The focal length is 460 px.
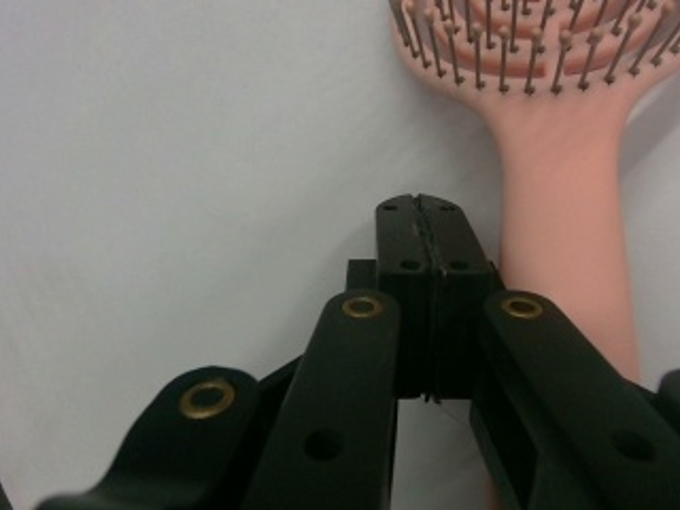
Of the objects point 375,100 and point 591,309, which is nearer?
point 591,309

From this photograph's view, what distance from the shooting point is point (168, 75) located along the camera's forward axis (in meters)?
0.144

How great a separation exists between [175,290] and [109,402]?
1.37 inches

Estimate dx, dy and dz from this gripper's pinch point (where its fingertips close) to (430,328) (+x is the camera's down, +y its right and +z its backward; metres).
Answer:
(0.011, -0.005, 0.030)

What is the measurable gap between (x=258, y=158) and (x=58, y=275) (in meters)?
0.070

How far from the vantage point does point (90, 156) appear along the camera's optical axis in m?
0.148

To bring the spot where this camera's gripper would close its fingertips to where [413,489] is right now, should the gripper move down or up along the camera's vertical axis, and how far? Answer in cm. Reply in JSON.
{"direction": "down", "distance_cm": 5.0}

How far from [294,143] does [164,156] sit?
0.041 m

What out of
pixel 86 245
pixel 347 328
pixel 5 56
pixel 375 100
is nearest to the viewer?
pixel 347 328

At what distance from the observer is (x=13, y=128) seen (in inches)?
6.32

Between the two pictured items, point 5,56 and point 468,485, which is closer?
point 468,485

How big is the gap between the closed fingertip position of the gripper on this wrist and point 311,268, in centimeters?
2.9

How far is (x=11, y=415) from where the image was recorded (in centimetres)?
14.0

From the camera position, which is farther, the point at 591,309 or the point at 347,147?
the point at 347,147

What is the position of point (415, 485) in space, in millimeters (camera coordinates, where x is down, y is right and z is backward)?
(51, 17, -100)

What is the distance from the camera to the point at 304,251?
4.66 inches

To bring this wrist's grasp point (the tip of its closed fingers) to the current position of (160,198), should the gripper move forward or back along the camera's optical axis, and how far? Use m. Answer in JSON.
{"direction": "forward", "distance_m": 0.026}

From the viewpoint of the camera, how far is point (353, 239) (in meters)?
0.115

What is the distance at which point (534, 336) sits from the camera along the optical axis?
6.6 centimetres

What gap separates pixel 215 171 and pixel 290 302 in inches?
1.73

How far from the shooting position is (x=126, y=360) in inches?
5.13

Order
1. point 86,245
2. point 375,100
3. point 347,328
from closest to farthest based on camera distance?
point 347,328 → point 375,100 → point 86,245

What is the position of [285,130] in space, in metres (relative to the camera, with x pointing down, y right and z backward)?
(-0.034, -0.014, -0.127)

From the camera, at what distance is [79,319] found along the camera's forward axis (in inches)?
5.43

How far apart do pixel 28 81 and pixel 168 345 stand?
10.6 centimetres

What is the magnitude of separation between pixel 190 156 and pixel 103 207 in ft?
0.102

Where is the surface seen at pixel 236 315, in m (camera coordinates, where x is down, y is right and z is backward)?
(0.016, -0.026, -0.122)
